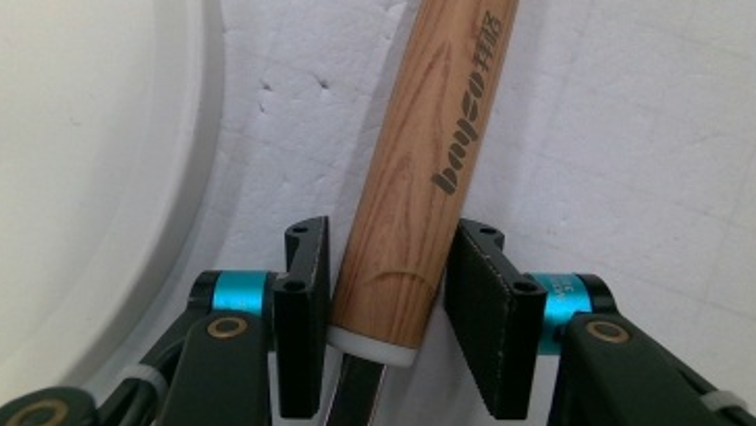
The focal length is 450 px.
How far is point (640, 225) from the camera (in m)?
0.109
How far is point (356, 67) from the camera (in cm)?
11.2
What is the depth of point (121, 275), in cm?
10.1
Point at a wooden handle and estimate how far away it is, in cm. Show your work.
Position in the image: (455, 52)
Edge pixels: (376, 152), (468, 179)
Size in the image = √((468 − 376)² + (179 − 152)²) = 96 px
Physical size ≈ 1.9 cm
Distance = focal length × physical size ÷ size in the image = 450 × 1.9 ÷ 96 = 8.9 cm
